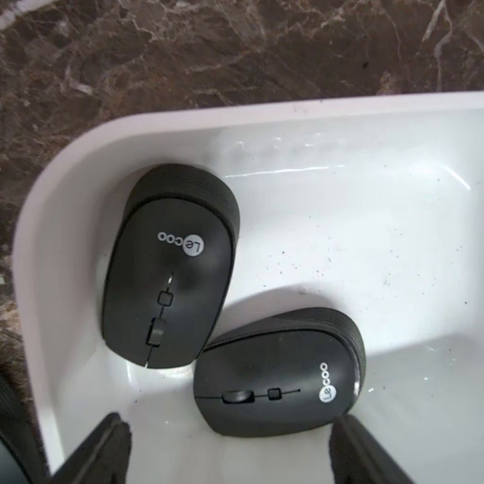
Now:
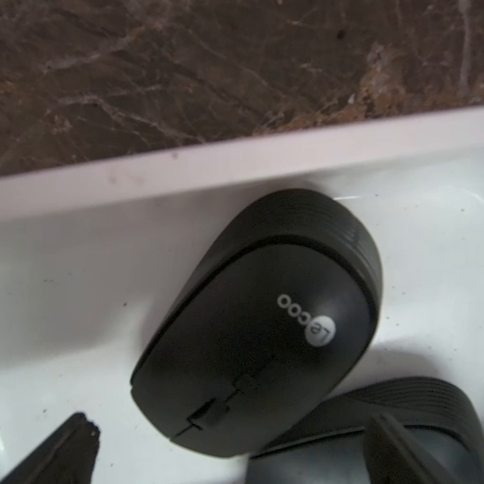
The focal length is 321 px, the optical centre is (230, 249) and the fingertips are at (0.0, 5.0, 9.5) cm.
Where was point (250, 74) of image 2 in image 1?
[310, 84]
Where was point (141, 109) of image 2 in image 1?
[243, 100]
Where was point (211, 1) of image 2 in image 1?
[290, 39]
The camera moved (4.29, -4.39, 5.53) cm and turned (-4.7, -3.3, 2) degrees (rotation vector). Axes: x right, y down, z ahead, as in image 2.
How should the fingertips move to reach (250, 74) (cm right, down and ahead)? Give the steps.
In image 1: (310, 84)
Lens distortion: small
With the camera's turn undone = (310, 84) rotated by (4.7, 3.3, -2) degrees = (328, 43)
Shift in x = 328 - 250 = 78 px
Pixels from centre = 328 - 230 = 98 px
Depth = (focal length * move right - pixels from centre * move ahead) / shift = (321 * 4.29 - 98 * 5.53) / 78 = (1377.09 - 541.94) / 78 = 835.15 / 78 = 10.7 cm
Right of the camera: about 0.7 cm
Down from the camera: about -5.5 cm
Offset = (right, down, depth) - fingertips = (0.7, -5.5, 10.7) - (0.0, 5.0, 9.5) = (0.7, -10.5, 1.2) cm
Between the fingers? no
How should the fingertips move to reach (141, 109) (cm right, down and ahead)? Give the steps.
In image 1: (243, 100)
Lens distortion: small
With the camera's turn undone = (243, 100) rotated by (4.7, 3.3, -2) degrees = (257, 65)
Shift in x = 257 - 141 = 116 px
Pixels from centre = 257 - 230 = 27 px
Depth = (focal length * move right - pixels from centre * move ahead) / shift = (321 * 4.29 - 27 * 5.53) / 116 = (1377.09 - 149.31) / 116 = 1227.78 / 116 = 10.6 cm
Right of the camera: about -2.9 cm
Down from the camera: about -4.3 cm
Offset = (right, down, depth) - fingertips = (-2.9, -4.3, 10.6) - (0.0, 5.0, 9.5) = (-2.9, -9.3, 1.1) cm
Between the fingers? no
